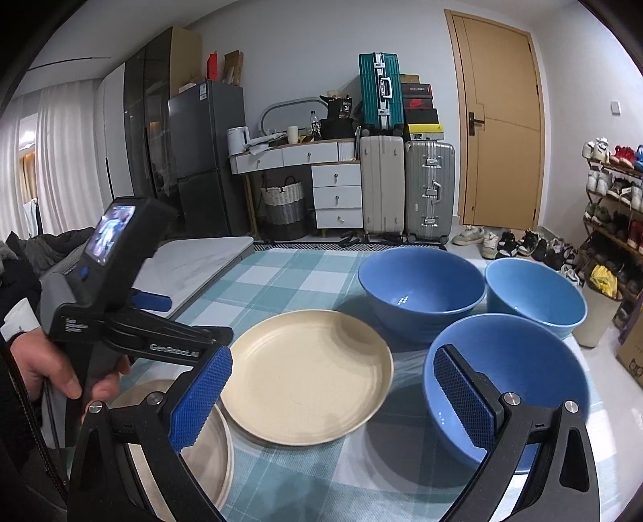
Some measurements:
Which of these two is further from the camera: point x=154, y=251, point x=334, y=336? point x=334, y=336
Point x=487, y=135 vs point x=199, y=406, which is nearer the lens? point x=199, y=406
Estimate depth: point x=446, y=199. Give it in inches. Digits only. 59.5
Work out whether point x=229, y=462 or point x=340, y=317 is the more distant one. point x=340, y=317
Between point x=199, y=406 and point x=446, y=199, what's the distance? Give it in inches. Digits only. 69.4
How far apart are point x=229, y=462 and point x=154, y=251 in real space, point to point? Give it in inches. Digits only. 6.8
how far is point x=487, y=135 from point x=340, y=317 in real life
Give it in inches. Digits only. 88.5
